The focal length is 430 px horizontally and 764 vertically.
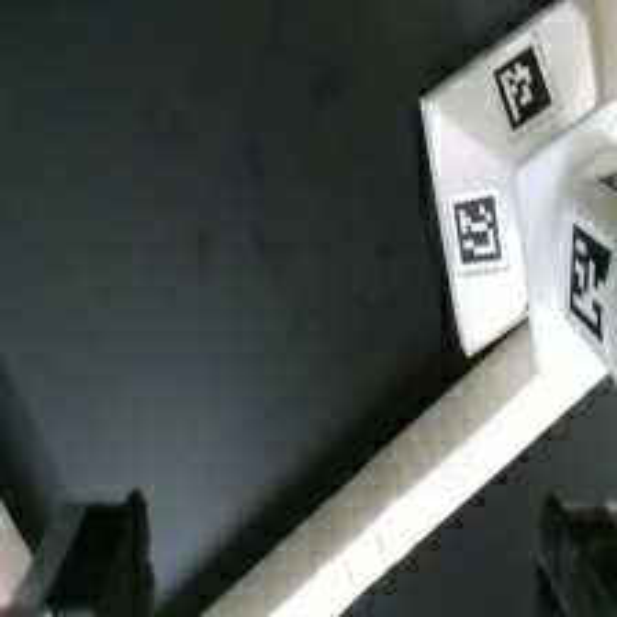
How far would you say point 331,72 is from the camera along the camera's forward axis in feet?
0.720

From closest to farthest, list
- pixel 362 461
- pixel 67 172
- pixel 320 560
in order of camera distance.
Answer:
pixel 67 172 → pixel 320 560 → pixel 362 461

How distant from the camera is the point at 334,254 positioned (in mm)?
238

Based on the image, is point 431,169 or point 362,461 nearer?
point 431,169

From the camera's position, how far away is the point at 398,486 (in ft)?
0.782

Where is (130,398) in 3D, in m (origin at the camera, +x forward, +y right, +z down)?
(0.244, -0.102, 0.030)

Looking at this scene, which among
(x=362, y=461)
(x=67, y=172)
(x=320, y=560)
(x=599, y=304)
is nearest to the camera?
(x=599, y=304)

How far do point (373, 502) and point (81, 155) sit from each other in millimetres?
183

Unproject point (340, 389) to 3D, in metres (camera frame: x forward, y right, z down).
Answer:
(0.255, 0.016, 0.028)

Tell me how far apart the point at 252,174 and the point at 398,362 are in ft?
0.339

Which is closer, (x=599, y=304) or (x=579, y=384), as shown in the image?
(x=599, y=304)

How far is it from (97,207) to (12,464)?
0.102 meters

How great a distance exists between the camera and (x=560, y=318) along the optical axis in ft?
0.611

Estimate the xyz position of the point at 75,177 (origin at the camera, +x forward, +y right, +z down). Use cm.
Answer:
(21.8, -11.8, -3.5)

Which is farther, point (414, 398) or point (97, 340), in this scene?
point (414, 398)

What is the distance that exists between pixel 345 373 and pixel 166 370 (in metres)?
0.101

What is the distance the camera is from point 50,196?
8.61 inches

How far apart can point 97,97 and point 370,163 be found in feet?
0.448

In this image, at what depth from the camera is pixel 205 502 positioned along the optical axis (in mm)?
262

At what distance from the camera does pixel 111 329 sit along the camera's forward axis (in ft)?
0.771

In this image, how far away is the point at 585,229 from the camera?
0.525 ft

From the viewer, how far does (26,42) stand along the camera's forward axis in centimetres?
20.4

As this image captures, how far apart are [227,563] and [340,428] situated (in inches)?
3.39
